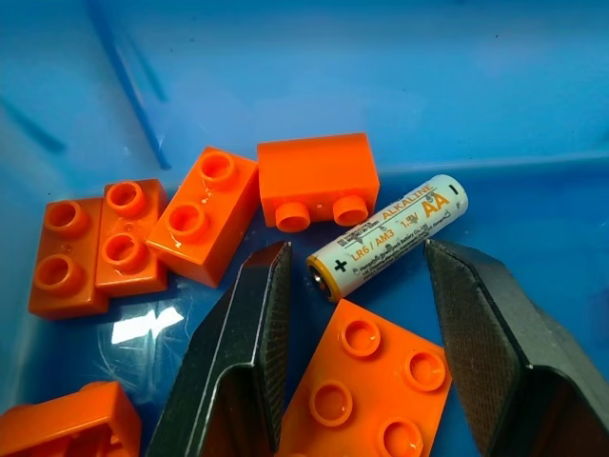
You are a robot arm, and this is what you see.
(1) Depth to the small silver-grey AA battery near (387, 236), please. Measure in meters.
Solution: roughly 0.100 m
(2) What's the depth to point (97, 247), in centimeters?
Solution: roughly 9.9 cm
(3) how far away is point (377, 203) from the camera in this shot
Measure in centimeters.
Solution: roughly 11.7 cm
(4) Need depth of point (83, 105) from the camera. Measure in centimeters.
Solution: roughly 9.2 cm
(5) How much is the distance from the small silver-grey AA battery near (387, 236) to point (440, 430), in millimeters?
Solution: roughly 48 mm
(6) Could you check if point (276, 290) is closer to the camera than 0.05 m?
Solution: no
